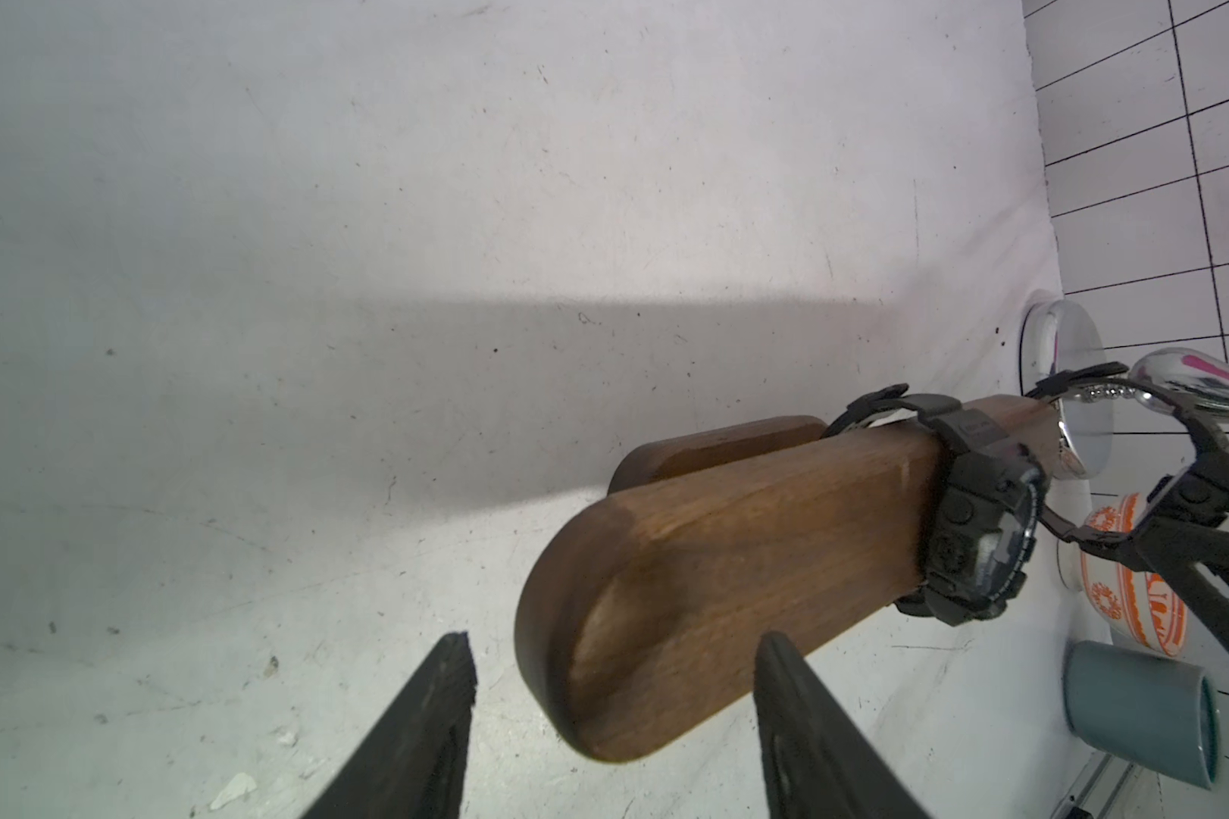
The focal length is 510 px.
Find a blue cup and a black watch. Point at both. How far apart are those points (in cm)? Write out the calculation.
Blue cup: pixel (1136, 700), depth: about 37.7 cm
Black watch: pixel (980, 539), depth: about 15.1 cm
Gap across the image: about 33.8 cm
Depth gap = 37.7 - 15.1 = 22.6 cm
Total distance = sqrt(gap across the image^2 + depth gap^2) = sqrt(33.8^2 + 22.6^2) = 40.7 cm
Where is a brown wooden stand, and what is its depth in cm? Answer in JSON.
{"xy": [767, 536], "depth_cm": 11.8}
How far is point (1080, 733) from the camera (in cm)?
40.5
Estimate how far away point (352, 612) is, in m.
0.144
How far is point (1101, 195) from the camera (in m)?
0.525
